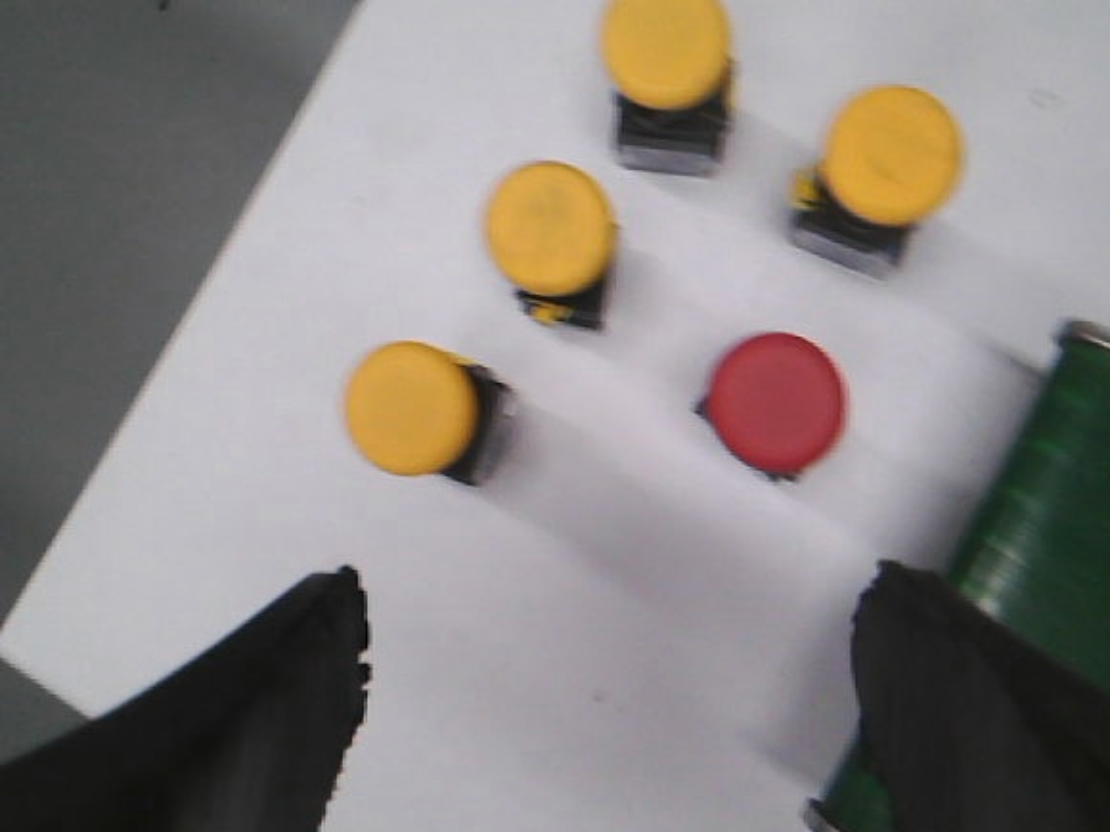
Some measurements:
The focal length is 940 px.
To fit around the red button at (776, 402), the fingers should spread 3.8 cm.
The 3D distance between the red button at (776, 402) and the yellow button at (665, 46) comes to 10.6 cm.
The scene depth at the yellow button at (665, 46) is 26.7 cm.
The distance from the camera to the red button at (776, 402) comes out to 25.8 cm.
